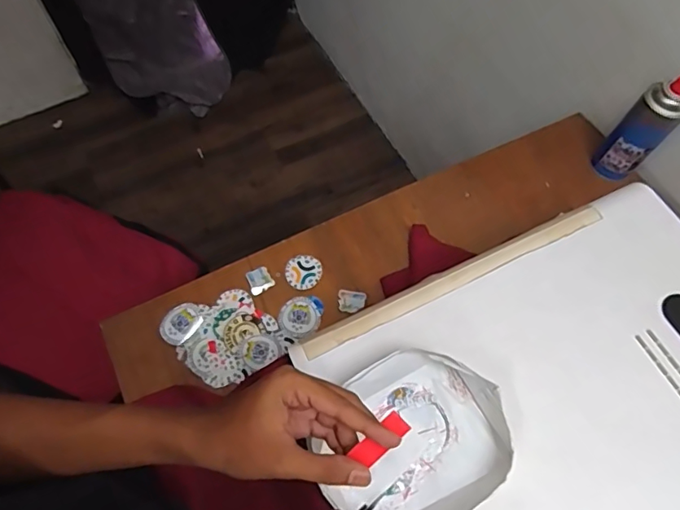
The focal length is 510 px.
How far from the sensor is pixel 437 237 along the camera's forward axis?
844 millimetres

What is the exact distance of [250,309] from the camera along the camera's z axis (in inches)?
30.67

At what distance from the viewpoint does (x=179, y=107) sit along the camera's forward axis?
6.192 ft

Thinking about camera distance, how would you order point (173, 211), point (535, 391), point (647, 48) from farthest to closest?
point (173, 211), point (647, 48), point (535, 391)

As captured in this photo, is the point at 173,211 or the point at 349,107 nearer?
the point at 173,211

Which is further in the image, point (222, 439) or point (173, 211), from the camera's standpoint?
point (173, 211)

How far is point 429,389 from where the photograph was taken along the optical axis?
568mm

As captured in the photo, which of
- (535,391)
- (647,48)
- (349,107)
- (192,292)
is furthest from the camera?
(349,107)

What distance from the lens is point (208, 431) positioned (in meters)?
0.374

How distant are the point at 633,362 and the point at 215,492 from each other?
53.4 centimetres

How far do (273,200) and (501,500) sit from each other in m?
1.413

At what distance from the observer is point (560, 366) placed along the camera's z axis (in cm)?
60.1

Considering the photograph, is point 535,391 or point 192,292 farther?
point 192,292

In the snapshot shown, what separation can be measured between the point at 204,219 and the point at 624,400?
4.765 ft

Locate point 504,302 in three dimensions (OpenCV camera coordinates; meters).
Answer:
(0.193, 0.056, 0.623)

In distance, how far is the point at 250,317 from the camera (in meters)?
0.767

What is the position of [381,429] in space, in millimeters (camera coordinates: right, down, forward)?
(29, 127, 376)

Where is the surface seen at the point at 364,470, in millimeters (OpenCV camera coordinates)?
(17, 156, 374)

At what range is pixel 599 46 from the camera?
1582 millimetres

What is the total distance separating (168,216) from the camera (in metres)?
1.740

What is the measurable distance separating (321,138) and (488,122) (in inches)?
23.02

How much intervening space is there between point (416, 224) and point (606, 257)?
0.906 ft

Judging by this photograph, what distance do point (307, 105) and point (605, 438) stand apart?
167.4 cm
